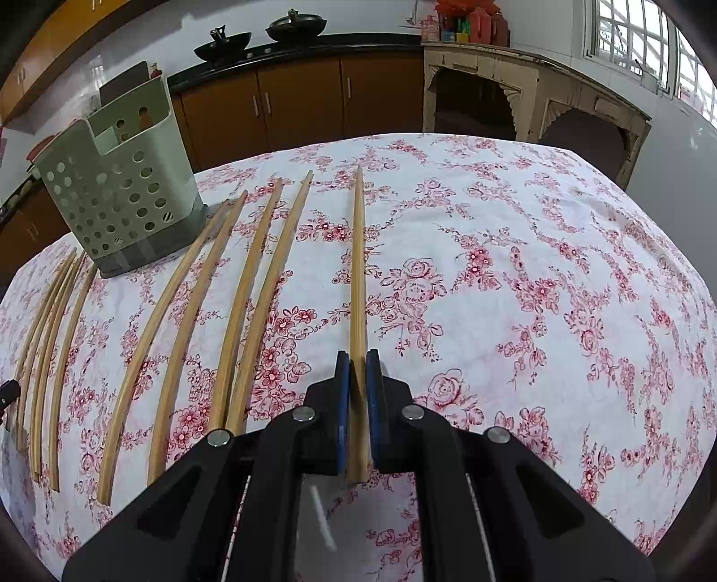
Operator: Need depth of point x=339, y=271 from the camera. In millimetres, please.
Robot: ~172 mm.
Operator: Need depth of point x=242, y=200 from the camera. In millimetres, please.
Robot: ~234 mm.
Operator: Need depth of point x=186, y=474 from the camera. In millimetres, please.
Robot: ~47 mm.
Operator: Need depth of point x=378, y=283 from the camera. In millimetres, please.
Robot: ~164 mm.
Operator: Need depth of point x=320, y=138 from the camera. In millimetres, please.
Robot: ~1222 mm.
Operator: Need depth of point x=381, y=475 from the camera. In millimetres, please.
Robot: ~97 mm.
